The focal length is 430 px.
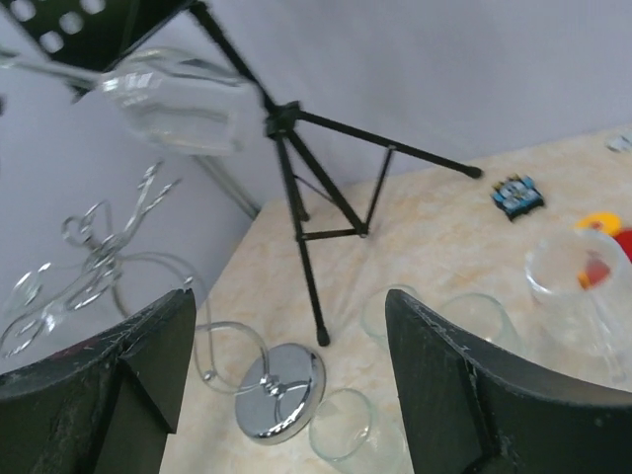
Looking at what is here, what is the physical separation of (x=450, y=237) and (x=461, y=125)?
0.632 feet

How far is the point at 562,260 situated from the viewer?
11.87 inches

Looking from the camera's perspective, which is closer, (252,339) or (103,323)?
(252,339)

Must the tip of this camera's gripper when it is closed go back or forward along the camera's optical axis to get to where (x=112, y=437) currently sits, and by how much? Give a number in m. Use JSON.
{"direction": "back", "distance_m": 0.068}

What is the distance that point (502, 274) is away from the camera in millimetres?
539

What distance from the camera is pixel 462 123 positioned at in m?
0.689

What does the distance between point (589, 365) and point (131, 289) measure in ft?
2.547

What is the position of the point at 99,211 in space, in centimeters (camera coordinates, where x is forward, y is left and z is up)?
(82.1, 42.7, 5.0)

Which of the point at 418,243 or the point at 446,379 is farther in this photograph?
the point at 418,243

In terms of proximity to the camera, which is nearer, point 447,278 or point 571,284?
point 571,284

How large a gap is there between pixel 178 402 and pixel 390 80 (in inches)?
25.70

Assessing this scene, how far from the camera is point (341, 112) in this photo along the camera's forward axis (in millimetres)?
770

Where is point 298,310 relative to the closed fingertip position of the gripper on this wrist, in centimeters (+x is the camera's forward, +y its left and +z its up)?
(56.4, 1.9, -10.1)

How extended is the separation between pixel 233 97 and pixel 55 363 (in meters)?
0.252

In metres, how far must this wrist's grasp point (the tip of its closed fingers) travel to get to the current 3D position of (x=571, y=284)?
0.229

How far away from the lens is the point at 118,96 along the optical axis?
278 millimetres

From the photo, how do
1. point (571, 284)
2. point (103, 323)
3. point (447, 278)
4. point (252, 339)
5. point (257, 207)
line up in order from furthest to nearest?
1. point (257, 207)
2. point (103, 323)
3. point (252, 339)
4. point (447, 278)
5. point (571, 284)

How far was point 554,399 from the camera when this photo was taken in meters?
0.060

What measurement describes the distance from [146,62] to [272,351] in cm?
47.4

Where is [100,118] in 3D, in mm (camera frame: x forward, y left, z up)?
(841, 436, 238)

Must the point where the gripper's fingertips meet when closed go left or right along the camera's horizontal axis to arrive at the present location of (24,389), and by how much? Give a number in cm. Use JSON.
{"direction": "left", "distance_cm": 3.4}

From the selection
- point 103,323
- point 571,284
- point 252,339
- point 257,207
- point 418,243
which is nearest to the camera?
point 571,284

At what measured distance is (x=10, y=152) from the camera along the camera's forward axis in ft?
2.355

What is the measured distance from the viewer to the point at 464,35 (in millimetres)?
588

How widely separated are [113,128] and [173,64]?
664mm

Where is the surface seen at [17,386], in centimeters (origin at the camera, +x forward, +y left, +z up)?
(6.5, 4.7, -2.4)

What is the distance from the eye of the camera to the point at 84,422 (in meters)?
0.070
